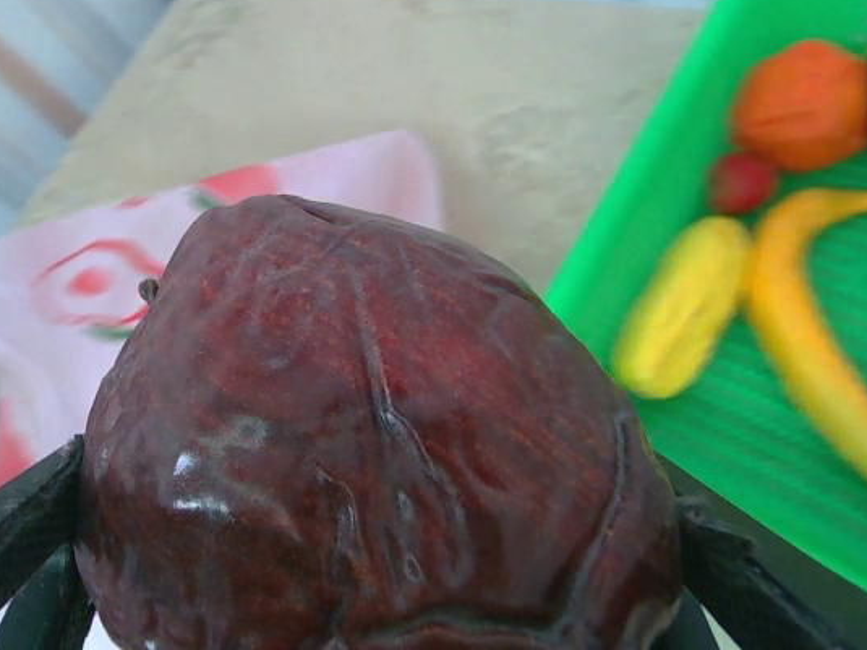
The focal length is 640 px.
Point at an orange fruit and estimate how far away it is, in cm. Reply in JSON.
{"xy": [804, 104], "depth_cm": 36.0}
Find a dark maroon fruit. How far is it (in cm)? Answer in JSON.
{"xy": [371, 440], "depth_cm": 6.9}
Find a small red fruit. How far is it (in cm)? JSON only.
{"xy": [744, 180], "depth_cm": 38.6}
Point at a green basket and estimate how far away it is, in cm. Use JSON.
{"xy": [639, 237], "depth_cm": 35.7}
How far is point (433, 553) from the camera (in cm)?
6.3
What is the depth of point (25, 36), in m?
0.714
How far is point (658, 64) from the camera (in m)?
0.491
